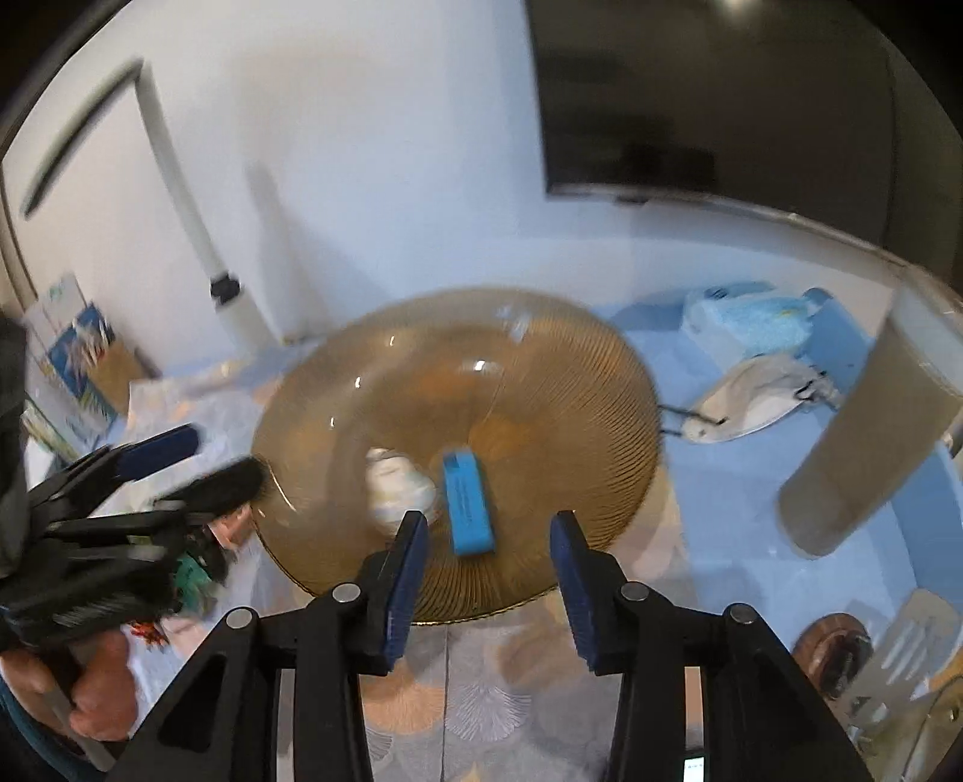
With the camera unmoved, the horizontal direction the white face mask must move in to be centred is left.
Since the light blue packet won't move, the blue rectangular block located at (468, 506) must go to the right in the image to meet it.
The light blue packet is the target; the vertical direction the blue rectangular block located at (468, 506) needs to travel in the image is up.
